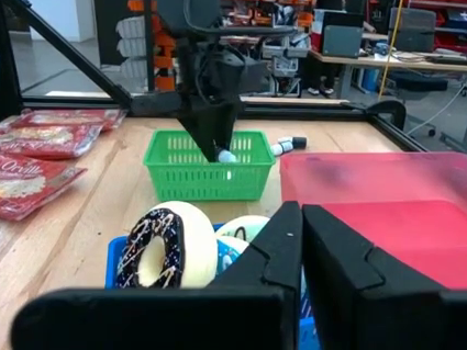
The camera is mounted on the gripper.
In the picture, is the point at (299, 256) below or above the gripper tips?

below

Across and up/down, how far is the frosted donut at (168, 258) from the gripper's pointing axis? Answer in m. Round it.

left: 0.07 / down: 0.08

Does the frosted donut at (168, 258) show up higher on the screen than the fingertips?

no

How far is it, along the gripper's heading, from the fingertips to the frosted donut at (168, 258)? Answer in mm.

85

